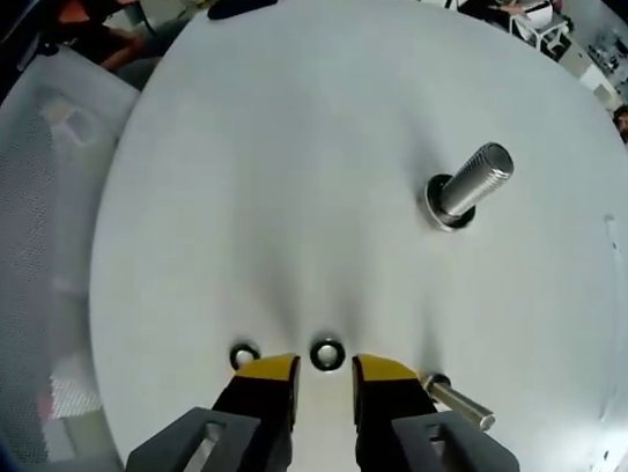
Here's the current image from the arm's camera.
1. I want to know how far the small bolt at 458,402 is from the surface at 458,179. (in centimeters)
Roughly 10.7cm.
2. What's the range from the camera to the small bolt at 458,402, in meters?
Roughly 0.078m.
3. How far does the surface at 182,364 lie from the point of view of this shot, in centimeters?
Roughly 12.0cm.
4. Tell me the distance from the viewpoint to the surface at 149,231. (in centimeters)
Roughly 14.5cm.
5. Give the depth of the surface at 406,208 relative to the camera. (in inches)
Roughly 5.6in.
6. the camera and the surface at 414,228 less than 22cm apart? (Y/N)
Y.
